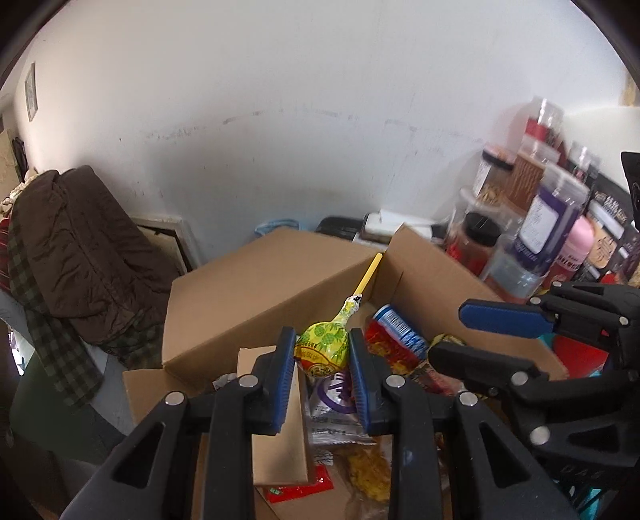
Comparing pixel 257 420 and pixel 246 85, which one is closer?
pixel 257 420

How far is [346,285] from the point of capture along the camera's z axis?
0.237 metres

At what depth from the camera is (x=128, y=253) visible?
0.519 meters

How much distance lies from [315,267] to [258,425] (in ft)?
0.606

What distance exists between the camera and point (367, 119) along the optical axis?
13.23 inches

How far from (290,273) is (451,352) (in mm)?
176

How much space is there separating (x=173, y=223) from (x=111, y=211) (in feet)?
0.682

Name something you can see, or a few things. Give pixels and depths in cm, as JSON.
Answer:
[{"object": "blue-and-white tube", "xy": [400, 329], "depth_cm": 24.1}, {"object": "lollipop", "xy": [323, 347], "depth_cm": 10.4}]

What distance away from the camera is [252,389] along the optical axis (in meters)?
0.072

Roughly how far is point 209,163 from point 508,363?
1.928ft

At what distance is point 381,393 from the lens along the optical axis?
2.93 inches

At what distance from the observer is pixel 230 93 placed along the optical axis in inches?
13.83

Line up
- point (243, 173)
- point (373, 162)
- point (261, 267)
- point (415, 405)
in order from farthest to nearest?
point (243, 173) → point (373, 162) → point (261, 267) → point (415, 405)

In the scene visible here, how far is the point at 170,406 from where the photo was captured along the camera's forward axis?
59 millimetres

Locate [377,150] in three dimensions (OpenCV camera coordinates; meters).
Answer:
(0.098, -0.201, 0.369)

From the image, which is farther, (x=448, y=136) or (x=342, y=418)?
(x=448, y=136)

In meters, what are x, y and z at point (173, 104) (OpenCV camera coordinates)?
(-0.323, -0.368, 0.380)

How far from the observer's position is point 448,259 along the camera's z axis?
18.7 cm
